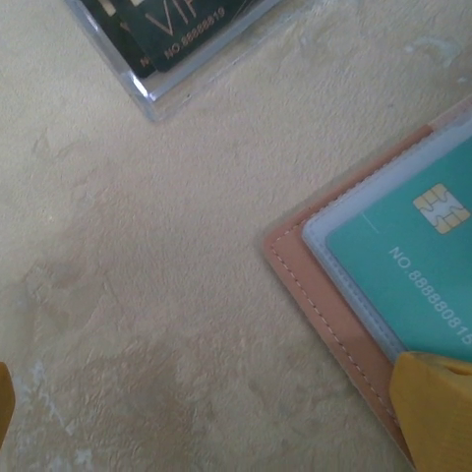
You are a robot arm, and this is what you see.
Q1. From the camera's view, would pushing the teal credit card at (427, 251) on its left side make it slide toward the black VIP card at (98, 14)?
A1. no

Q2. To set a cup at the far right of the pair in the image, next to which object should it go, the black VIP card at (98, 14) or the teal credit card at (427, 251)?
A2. the teal credit card

